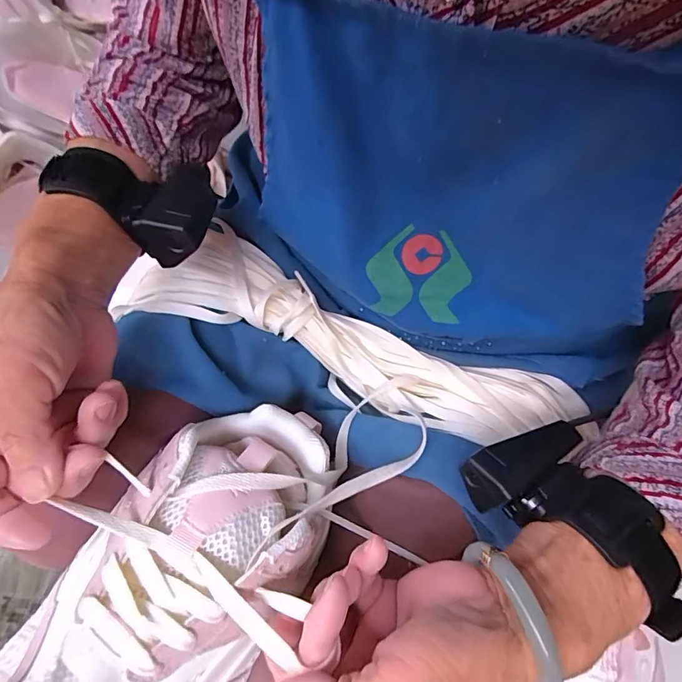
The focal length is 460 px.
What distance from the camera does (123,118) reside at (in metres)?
0.277

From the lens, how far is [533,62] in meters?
0.172

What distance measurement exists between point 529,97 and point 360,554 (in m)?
0.211

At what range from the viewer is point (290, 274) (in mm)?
364

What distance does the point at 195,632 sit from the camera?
0.647 ft

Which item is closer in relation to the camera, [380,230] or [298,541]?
[298,541]

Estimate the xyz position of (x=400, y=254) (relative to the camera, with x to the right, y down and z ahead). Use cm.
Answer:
(3.7, -5.4, 28.5)

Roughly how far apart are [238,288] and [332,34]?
17.0 centimetres

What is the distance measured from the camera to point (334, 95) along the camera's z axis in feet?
0.742

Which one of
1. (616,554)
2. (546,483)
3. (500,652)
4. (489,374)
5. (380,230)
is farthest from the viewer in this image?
(489,374)

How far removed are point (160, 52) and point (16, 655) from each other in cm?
34.5

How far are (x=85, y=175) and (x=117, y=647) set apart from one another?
0.237m

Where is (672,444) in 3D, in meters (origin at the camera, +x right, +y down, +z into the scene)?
(0.166, 0.052, 0.228)

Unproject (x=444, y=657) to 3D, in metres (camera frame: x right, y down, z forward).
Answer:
(0.038, 0.115, 0.167)

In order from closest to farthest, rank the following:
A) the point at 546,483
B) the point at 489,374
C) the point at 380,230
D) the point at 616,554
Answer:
1. the point at 616,554
2. the point at 546,483
3. the point at 380,230
4. the point at 489,374

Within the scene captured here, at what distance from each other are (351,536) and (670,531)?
15.9cm

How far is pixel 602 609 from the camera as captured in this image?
0.629ft

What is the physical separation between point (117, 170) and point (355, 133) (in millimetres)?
141

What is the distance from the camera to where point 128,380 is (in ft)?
0.932

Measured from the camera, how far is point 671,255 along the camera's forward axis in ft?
0.717

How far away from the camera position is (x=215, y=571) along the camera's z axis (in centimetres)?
21.2

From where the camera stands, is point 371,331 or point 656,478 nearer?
point 656,478

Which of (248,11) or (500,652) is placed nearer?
(500,652)
